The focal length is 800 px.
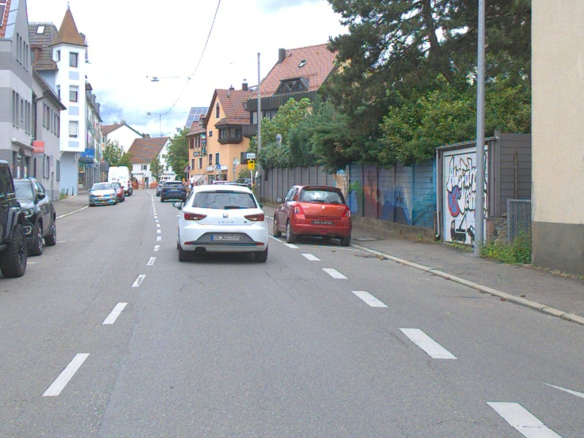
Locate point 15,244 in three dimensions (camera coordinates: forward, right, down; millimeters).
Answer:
(13136, -4522, 403)

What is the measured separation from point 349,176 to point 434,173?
909 centimetres

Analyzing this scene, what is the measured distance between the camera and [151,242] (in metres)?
20.4

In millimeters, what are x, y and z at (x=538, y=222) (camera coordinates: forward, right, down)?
(15754, 4802, 59)

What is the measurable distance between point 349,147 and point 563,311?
15.2 meters

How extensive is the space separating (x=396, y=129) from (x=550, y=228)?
7.74 metres

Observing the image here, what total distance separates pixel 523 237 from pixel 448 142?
478 centimetres

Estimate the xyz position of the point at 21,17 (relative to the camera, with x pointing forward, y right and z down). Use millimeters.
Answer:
(41792, -14263, -10091)

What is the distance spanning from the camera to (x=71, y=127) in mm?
72841

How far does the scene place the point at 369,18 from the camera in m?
23.9

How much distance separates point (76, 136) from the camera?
2887 inches

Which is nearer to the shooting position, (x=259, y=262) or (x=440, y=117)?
(x=259, y=262)

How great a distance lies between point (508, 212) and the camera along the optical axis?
1806 cm

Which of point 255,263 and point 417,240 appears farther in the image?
point 417,240

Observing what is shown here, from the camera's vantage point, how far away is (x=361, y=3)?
22.1 metres

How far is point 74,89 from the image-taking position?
73.1 meters

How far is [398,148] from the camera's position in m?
22.1

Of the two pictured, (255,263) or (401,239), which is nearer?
(255,263)

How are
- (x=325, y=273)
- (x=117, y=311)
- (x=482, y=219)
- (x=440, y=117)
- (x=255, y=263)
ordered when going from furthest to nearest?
(x=440, y=117)
(x=482, y=219)
(x=255, y=263)
(x=325, y=273)
(x=117, y=311)

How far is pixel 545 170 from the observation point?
1543 cm

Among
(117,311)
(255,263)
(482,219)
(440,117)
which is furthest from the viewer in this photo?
(440,117)

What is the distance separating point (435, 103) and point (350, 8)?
3517 millimetres

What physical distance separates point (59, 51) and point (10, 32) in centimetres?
3411
